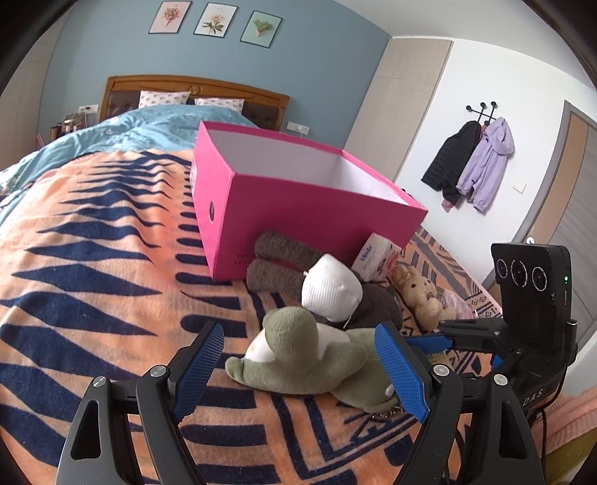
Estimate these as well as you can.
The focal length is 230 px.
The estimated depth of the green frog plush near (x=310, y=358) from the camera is twelve centimetres.
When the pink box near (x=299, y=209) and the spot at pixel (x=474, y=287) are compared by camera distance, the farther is the spot at pixel (x=474, y=287).
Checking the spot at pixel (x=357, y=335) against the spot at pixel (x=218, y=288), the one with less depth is the spot at pixel (x=357, y=335).
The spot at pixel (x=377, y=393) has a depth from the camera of thirteen centimetres.
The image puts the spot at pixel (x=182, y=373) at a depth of seven centimetres.
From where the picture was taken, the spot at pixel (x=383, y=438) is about thirteen centimetres away.
